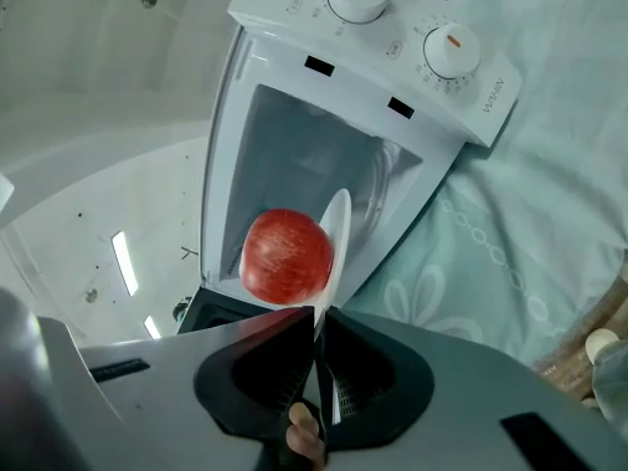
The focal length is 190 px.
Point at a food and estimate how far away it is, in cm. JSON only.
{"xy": [287, 252], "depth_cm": 14.1}
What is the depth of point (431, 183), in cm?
18.9
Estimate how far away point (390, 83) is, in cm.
13.2
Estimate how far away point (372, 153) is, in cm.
29.7
